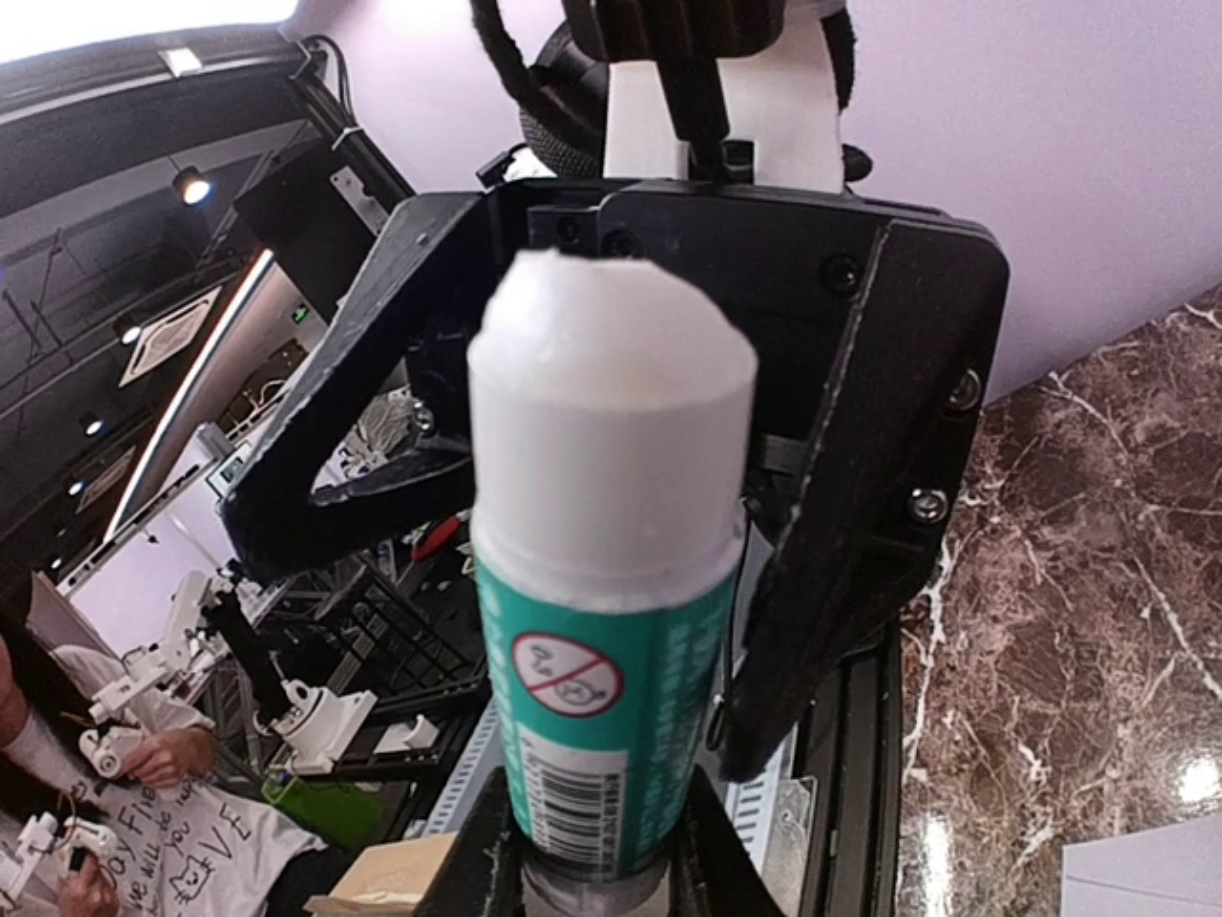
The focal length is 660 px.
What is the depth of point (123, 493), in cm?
400.1
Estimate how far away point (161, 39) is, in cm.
39.6
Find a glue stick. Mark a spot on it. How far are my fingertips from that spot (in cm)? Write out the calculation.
Where the fingertips would meet: pixel (595, 792), depth ≈ 9.4 cm
Glue stick: pixel (613, 381), depth ≈ 4.1 cm
Ahead = object depth - fingertip depth = 4.1 - 9.4 = -5.3 cm
Right of the fingertips ≈ 0.1 cm
Down from the fingertips ≈ -5.7 cm
Distance = sqrt(ahead^2 + right^2 + down^2) = sqrt((-5.3)^2 + 0.1^2 + (-5.7)^2) = 7.8 cm
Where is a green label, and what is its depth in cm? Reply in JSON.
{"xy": [600, 692], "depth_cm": 5.1}
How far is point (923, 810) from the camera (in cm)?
30.7
